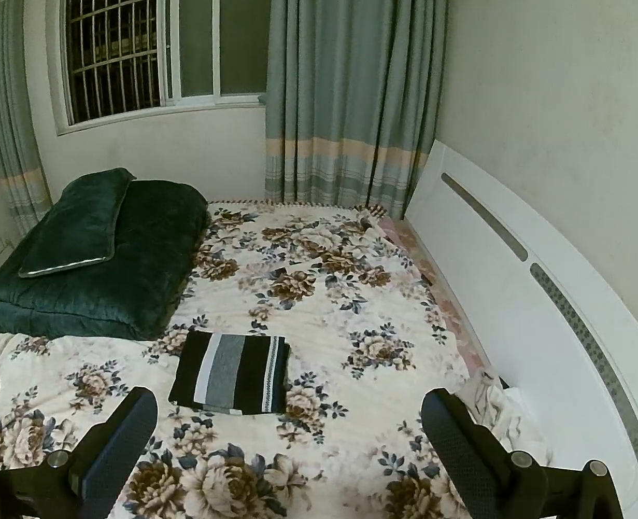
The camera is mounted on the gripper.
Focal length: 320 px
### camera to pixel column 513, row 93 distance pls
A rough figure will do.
87 centimeters

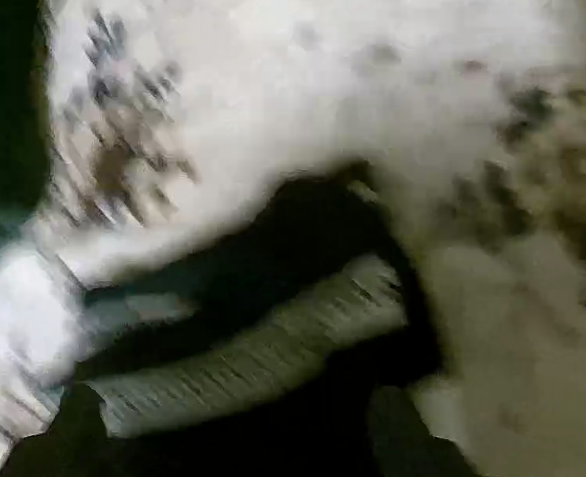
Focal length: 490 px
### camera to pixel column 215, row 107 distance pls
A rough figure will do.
28 centimeters

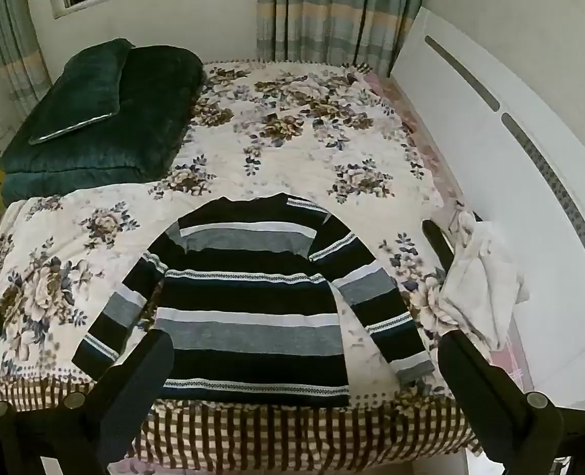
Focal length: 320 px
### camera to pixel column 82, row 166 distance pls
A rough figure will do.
89 centimeters

